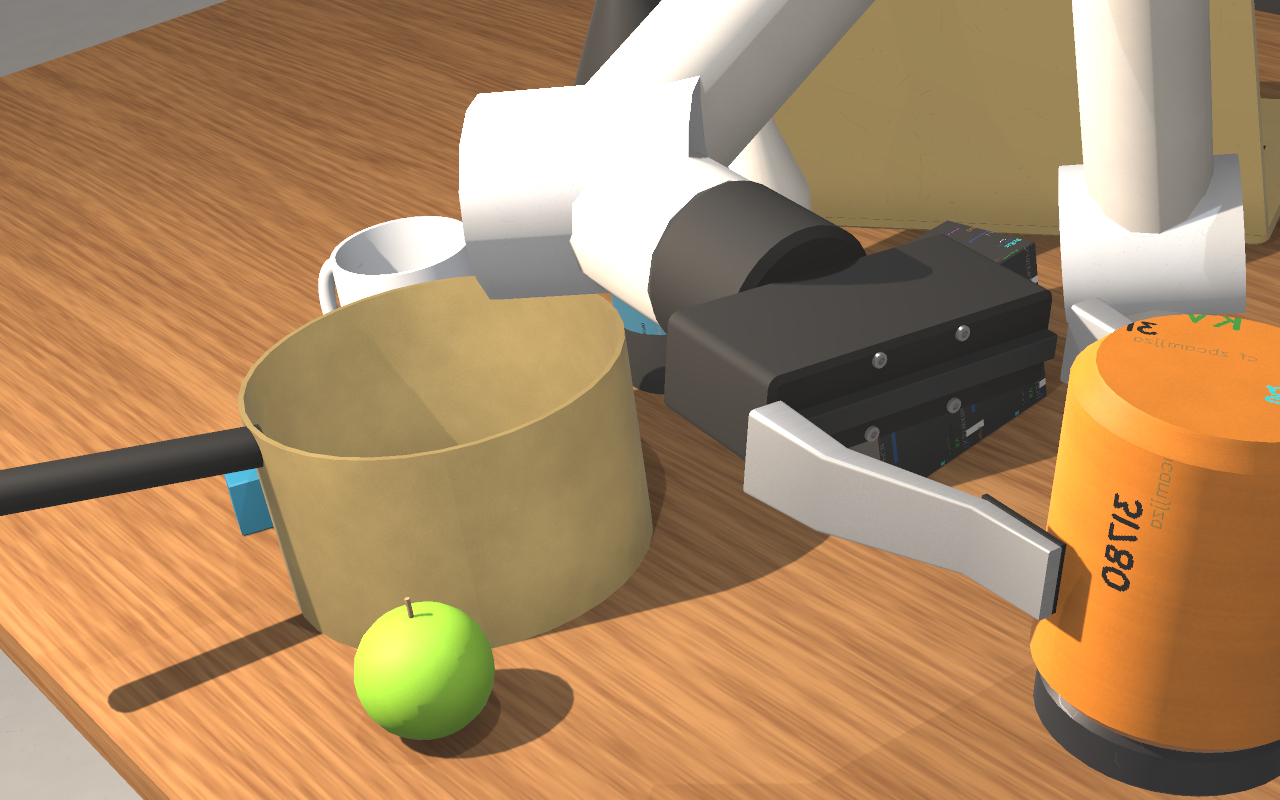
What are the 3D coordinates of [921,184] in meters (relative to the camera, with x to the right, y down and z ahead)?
(0.182, -0.139, 1.418)

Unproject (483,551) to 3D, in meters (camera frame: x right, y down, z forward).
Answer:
(-0.076, 0.073, 1.059)

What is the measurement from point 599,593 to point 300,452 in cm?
16.8

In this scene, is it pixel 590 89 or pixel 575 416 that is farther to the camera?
pixel 575 416

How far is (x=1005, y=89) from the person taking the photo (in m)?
1.35

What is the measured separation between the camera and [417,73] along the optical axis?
1.89 metres

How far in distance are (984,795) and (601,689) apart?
201mm

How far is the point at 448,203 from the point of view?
5.291 ft

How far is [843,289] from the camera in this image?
2.265 ft

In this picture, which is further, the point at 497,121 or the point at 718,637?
the point at 718,637

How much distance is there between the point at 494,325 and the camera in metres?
1.21

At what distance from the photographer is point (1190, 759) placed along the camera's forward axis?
1.911 ft

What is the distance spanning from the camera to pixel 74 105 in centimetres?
195.4

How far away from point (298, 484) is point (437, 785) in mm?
168

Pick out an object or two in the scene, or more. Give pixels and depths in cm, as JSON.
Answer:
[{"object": "pot", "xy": [430, 515], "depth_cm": 104.6}]

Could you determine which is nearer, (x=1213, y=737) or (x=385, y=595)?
(x=1213, y=737)

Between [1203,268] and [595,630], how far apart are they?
0.34 metres

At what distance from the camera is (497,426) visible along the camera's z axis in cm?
124.3
